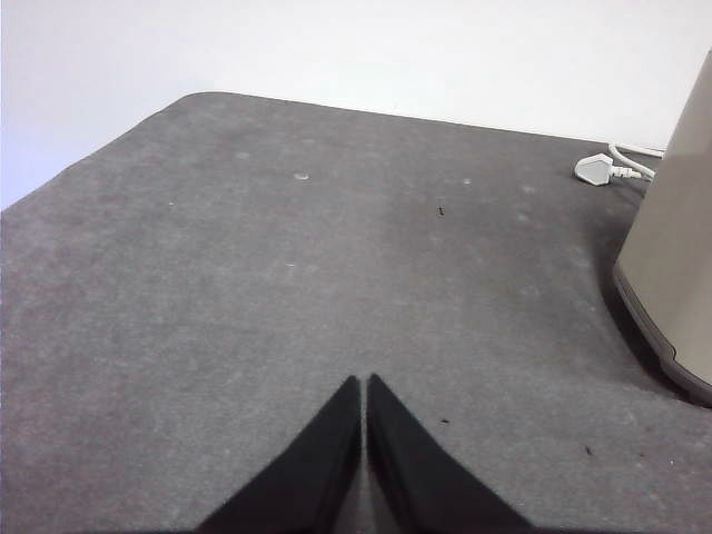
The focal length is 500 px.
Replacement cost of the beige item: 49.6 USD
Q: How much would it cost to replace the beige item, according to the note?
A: 49.6 USD
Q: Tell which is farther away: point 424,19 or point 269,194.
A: point 424,19
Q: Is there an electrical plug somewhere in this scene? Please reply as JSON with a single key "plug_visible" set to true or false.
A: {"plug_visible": true}
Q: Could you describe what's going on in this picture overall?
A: A mostly bare, dark surface with a few small specks stretches toward a pale background. A beige object with a curved base is partly visible at the right edge, with a plug and cord lying behind it. Dark, blurry gripper tips poke in from the bottom.
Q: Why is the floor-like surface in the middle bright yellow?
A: It isn't yellow; it's dark grey.
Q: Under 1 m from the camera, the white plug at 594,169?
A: yes
